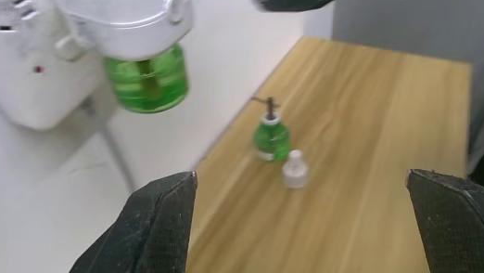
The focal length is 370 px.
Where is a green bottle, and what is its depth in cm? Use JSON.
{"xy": [148, 86], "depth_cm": 20.0}
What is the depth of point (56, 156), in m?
0.246
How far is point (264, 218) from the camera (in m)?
0.379
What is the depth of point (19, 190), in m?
0.229
